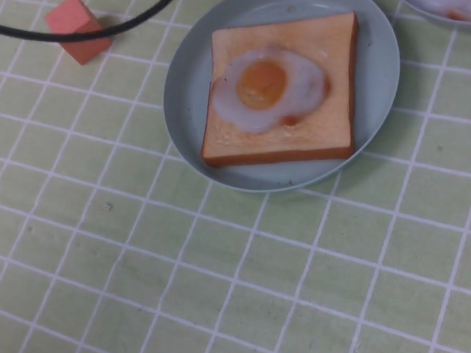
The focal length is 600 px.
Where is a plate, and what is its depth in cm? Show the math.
Pixel: (268, 3)
Edge pixels: (164, 96), (398, 72)
Size in the image = sqrt((398 - 164)^2 + (96 - 72)^2) = 235 px
Real size ≈ 18.4 cm
Distance from the camera = focal length * real size / size in the image = 600 * 18.4 / 235 = 47.0 cm
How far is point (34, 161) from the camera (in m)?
0.517
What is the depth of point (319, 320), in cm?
40.4
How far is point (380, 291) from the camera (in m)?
0.400
